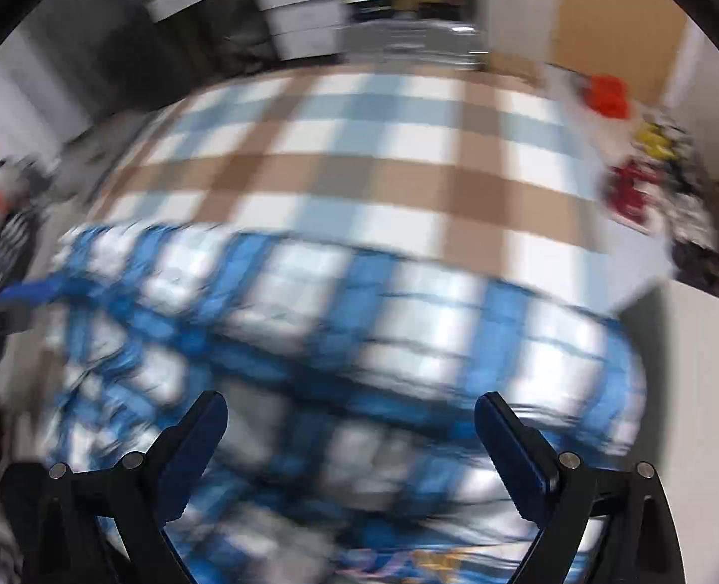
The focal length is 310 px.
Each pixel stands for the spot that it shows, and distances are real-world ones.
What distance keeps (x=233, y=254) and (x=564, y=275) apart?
252 mm

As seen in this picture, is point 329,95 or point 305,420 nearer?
point 305,420

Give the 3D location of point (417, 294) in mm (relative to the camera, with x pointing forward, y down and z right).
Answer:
(193, 1, 37)

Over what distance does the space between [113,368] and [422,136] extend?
358mm

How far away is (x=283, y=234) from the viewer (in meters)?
0.233

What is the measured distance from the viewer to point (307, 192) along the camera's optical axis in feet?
0.828

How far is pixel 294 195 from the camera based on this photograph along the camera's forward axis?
253 mm

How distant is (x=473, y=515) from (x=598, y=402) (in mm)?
107

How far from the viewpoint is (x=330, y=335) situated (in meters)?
0.191

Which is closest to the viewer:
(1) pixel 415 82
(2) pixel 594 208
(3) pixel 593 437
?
(3) pixel 593 437

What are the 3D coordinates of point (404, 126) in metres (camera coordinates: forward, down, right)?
(0.278, -0.168, 0.046)

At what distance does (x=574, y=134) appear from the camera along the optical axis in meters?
0.254

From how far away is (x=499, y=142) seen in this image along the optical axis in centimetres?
25.2

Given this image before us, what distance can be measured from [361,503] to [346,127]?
0.323 meters

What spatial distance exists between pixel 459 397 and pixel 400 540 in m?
0.093

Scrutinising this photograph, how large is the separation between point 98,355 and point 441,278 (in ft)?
1.007

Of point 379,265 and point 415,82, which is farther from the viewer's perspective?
point 415,82

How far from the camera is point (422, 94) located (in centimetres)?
30.2

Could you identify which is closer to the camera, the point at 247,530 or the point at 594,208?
the point at 247,530

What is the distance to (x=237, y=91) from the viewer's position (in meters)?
0.371

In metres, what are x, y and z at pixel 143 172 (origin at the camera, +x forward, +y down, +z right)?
(0.326, -0.169, -0.297)

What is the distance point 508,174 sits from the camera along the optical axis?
234mm

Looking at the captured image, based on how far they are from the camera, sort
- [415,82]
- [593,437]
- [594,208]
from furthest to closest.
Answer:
1. [415,82]
2. [594,208]
3. [593,437]
